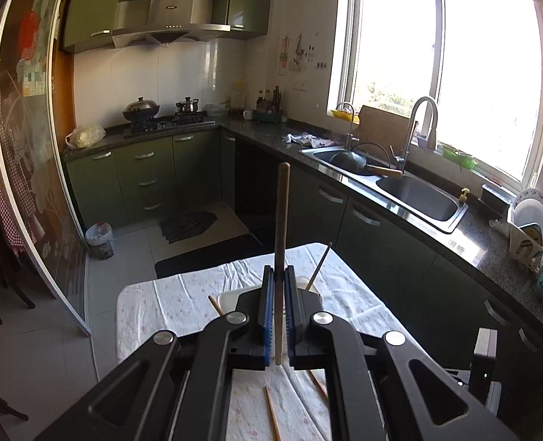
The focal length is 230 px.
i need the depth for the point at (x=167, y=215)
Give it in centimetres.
Around 189.1 centimetres.
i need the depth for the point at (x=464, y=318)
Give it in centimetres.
Around 51.4 centimetres.
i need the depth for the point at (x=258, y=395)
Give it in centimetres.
Around 31.4 centimetres.
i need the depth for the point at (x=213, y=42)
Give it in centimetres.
Around 172.6 centimetres.
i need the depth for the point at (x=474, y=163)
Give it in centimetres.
Around 80.7 centimetres.
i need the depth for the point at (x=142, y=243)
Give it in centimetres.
Around 165.3 centimetres.
